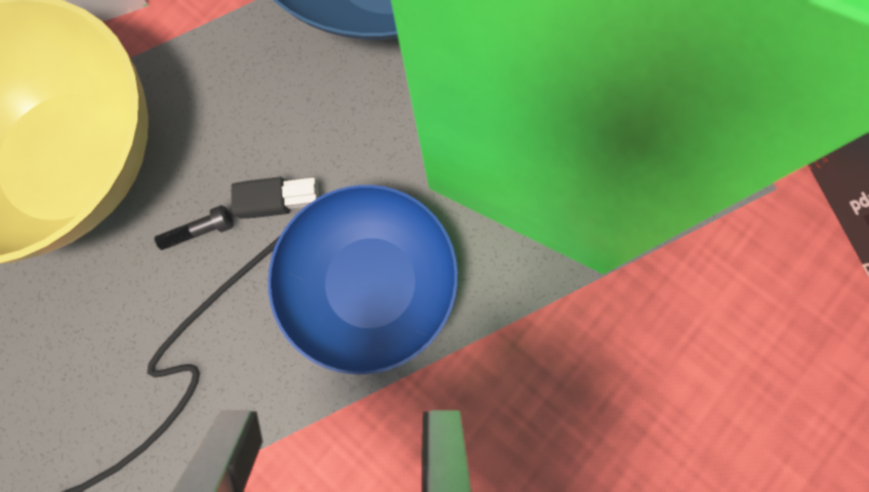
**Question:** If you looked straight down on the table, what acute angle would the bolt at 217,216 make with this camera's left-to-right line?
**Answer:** 21°.

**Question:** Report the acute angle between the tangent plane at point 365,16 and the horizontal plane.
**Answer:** 34°.

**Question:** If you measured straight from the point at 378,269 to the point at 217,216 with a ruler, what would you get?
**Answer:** 3.1 in.

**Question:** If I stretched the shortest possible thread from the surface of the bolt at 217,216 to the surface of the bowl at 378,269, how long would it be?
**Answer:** 1.3 in.

